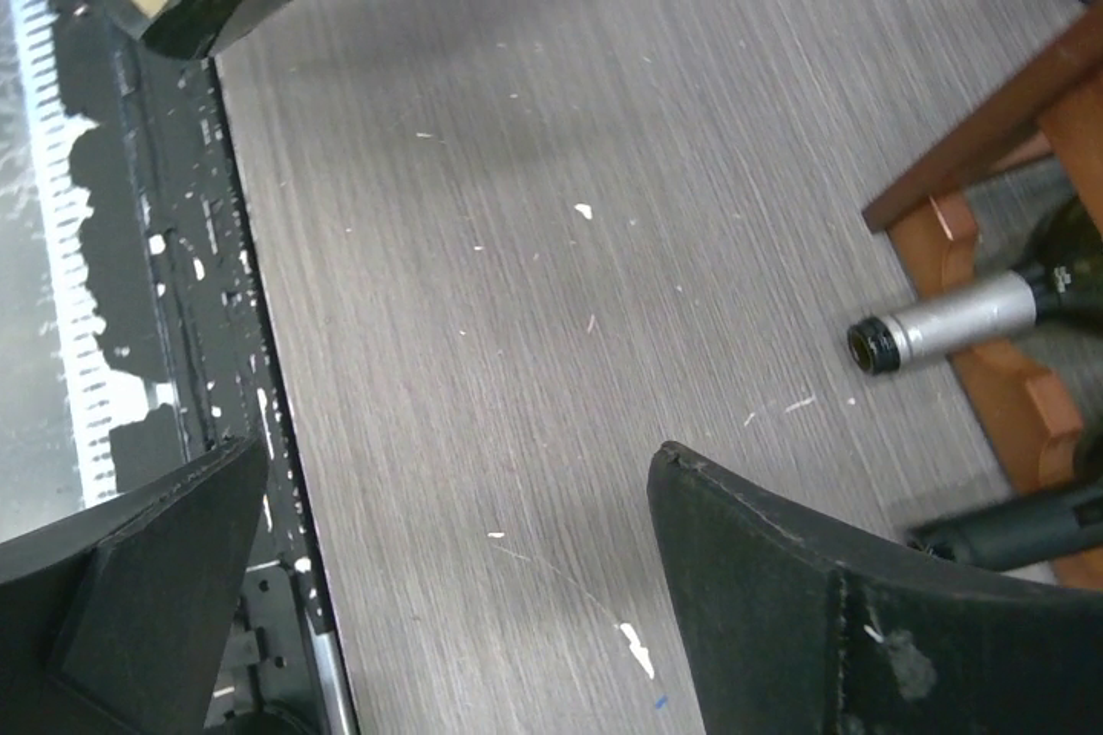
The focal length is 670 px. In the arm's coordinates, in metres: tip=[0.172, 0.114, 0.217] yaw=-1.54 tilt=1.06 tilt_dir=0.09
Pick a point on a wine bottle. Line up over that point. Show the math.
Wine bottle: pixel (1060, 287)
Going straight down, the gripper lands at: (499, 479)
Offset right in the picture: about 0.247 m
Offset up in the picture: about 0.078 m
Picture right, in the arm's axes = (cos(yaw), sin(yaw)) = (cos(-1.54), sin(-1.54)) = (0.031, -1.000)
Picture up, in the arm's axes = (-sin(yaw), cos(yaw)) = (1.000, 0.031)
Move = offset right * picture right + offset up * picture up = 0.247 * (0.031, -1.000) + 0.078 * (1.000, 0.031) = (0.086, -0.245) m
Target = tip + move = (0.172, 0.114) + (0.086, -0.245) = (0.258, -0.131) m
Distance to move = sqrt(0.086^2 + (-0.245)^2) = 0.260 m
Lined up already (within 0.02 m)? 0.260 >= 0.02, so no
